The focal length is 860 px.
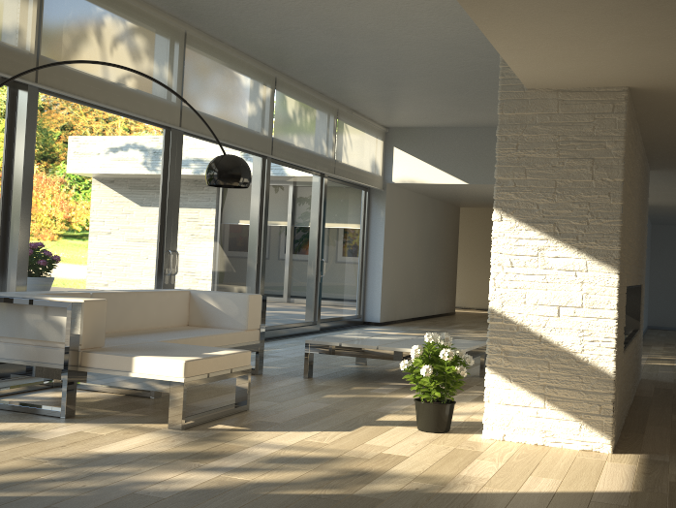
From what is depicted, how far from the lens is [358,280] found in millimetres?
13099

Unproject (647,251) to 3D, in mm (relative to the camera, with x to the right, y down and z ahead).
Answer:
(5239, -41, 14413)

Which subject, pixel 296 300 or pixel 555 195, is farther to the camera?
pixel 296 300

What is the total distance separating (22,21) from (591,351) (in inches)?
172

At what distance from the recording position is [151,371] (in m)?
4.70

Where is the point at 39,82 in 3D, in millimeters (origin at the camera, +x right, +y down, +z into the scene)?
(-2126, -1218, 6151)

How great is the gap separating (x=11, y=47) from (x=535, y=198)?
3.68 metres

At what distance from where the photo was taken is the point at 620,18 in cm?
335

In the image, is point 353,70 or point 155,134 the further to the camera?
point 353,70

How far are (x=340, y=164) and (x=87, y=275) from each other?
5.27 m

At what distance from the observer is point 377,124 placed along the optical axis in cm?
1273

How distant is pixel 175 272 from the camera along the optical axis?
25.9 feet

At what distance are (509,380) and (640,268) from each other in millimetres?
2714

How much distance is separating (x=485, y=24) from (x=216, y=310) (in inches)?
153

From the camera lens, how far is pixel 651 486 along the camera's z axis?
3.86m

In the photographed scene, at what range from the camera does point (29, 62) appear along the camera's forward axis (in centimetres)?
605

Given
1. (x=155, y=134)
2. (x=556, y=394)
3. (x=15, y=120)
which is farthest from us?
(x=155, y=134)

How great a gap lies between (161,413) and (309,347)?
198cm

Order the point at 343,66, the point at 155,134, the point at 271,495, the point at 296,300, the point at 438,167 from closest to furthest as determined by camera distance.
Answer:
the point at 271,495 → the point at 155,134 → the point at 343,66 → the point at 296,300 → the point at 438,167

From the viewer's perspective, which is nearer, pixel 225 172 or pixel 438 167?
pixel 225 172

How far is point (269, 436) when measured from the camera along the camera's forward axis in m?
4.57

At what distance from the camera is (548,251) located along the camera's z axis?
15.4ft

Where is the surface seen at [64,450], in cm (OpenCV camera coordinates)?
(-127, 91, 404)
